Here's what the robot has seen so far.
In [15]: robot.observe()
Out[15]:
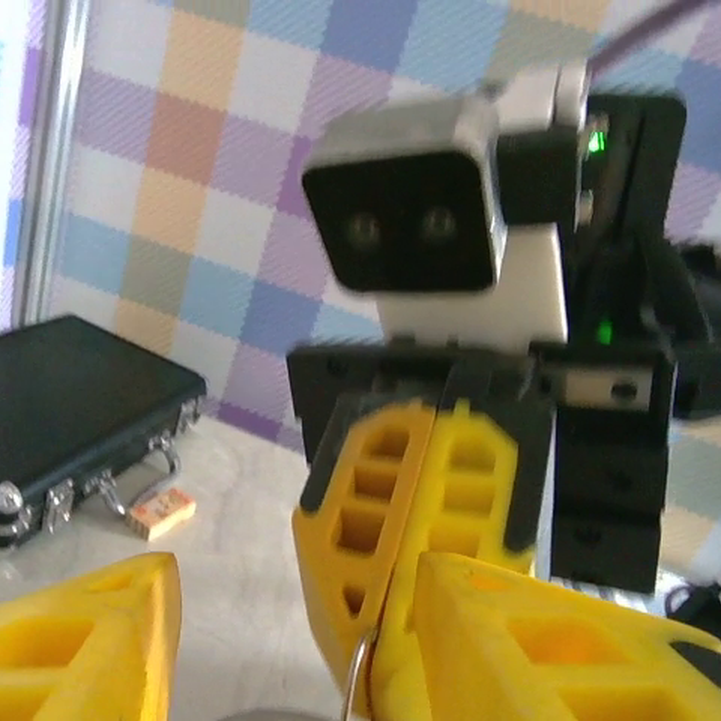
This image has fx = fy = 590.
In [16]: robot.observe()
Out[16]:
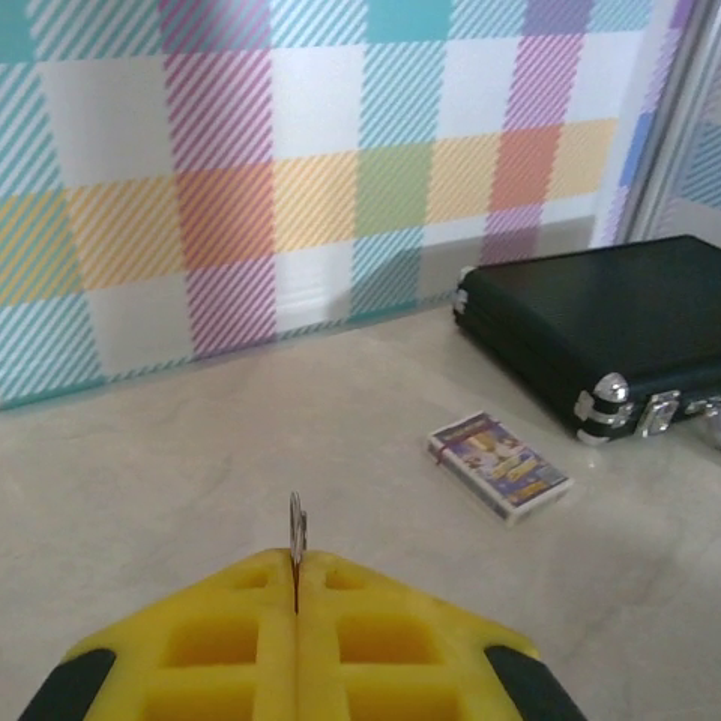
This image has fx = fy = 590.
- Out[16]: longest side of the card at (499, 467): 3 in
